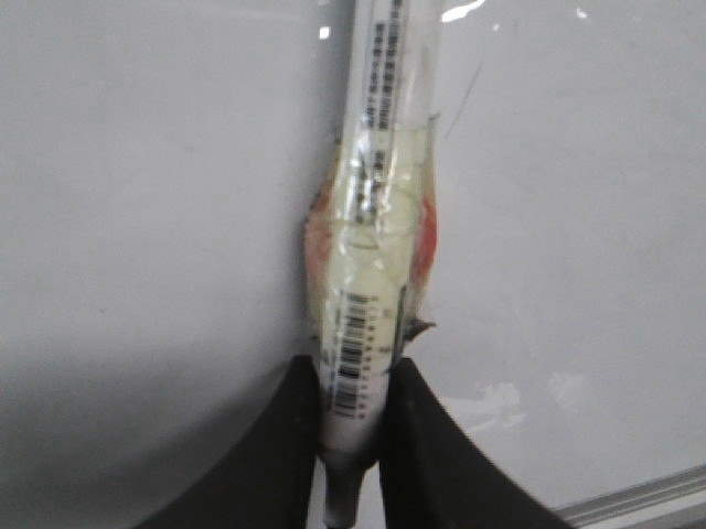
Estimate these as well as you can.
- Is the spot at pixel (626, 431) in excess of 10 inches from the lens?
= No
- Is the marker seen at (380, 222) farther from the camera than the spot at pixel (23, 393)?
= No
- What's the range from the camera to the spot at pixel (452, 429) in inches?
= 3.4
